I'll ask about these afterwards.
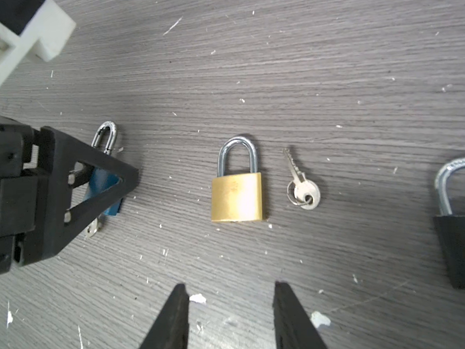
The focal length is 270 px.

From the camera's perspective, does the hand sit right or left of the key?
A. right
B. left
B.
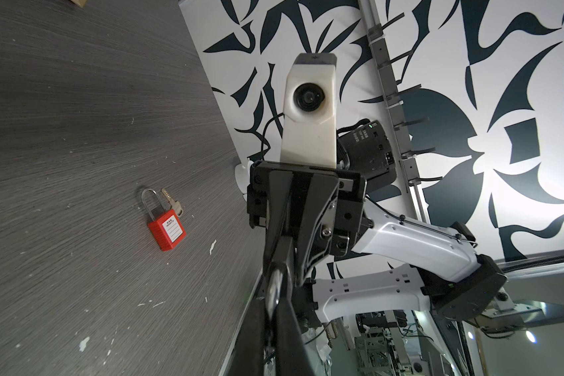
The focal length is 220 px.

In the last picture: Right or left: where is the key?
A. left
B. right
A.
